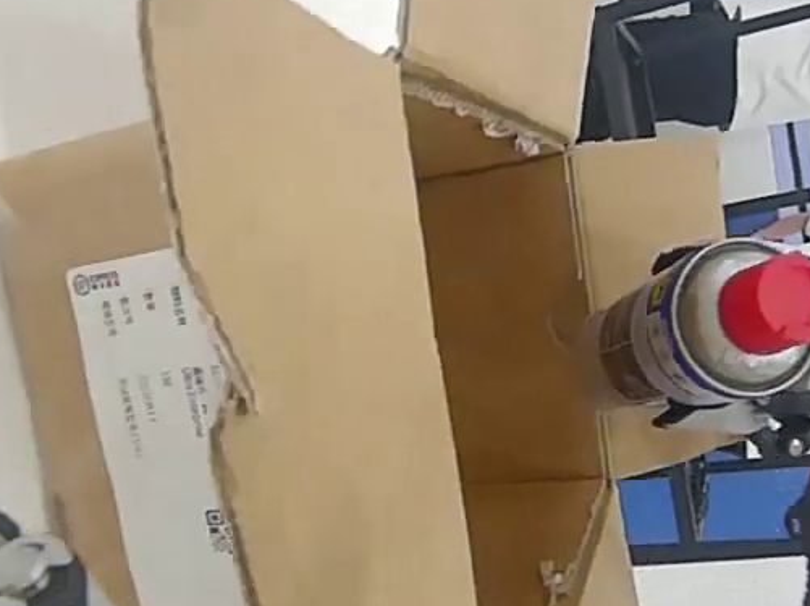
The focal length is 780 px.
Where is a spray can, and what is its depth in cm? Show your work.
Pixel: (729, 322)
Edge pixels: (697, 247), (732, 403)
Size in pixels = √((732 − 697)² + (403 − 247)²) = 160 px
Real size ≈ 6.3 cm
Distance from the camera = focal length × real size / size in pixels = 780 × 6.3 / 160 = 30.7 cm
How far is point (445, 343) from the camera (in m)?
0.48
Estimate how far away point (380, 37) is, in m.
0.61
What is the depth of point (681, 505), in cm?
113.8
